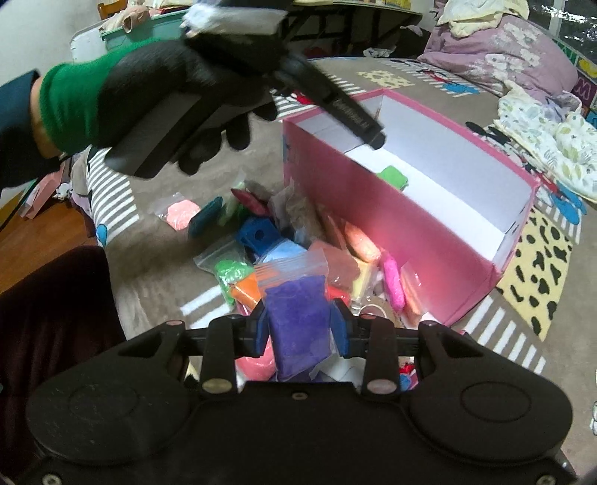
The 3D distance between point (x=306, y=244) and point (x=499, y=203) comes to 285 mm.
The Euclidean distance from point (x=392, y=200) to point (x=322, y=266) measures 130 mm.
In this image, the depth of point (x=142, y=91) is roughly 124 mm.
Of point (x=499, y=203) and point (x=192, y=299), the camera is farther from point (x=499, y=203).
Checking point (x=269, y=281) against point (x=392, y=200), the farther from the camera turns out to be point (x=392, y=200).
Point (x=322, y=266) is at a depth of 130 mm.
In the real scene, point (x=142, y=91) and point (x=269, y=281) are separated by 130 mm, point to point.
